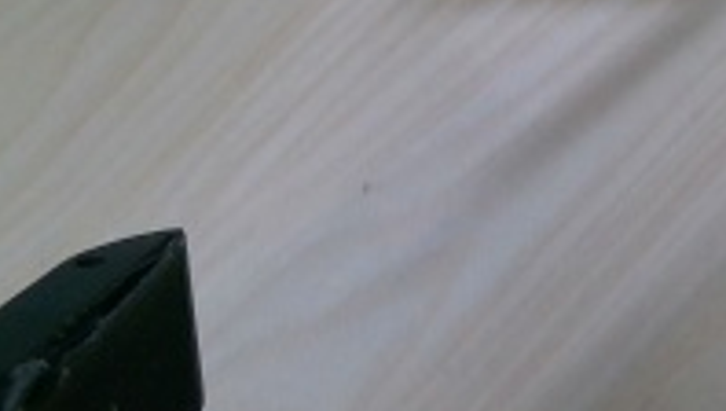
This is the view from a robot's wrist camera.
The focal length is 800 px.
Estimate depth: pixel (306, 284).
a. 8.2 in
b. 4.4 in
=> a.
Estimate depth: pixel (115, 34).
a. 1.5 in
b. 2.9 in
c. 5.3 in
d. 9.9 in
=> d.
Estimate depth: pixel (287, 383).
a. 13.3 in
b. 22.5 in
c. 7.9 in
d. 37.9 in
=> c.
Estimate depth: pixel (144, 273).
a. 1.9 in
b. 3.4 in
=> b.
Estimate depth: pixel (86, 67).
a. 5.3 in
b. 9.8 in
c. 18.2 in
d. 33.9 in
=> b.
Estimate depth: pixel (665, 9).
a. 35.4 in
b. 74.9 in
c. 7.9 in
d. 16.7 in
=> c.
